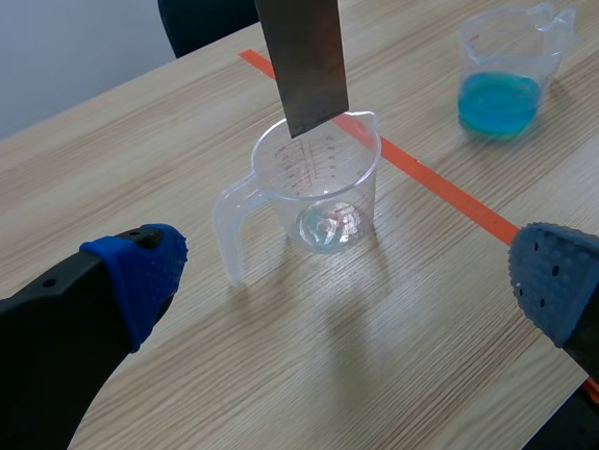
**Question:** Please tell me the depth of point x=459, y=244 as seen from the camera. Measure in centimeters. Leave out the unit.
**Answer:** 32.2

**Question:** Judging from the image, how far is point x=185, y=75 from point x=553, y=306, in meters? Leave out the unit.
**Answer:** 0.561

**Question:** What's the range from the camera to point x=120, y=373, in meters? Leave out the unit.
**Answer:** 0.302

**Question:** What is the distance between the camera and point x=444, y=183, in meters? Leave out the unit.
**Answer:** 0.364

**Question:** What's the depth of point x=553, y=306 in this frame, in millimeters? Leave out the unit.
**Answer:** 85

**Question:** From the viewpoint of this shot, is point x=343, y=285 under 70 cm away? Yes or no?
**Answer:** yes

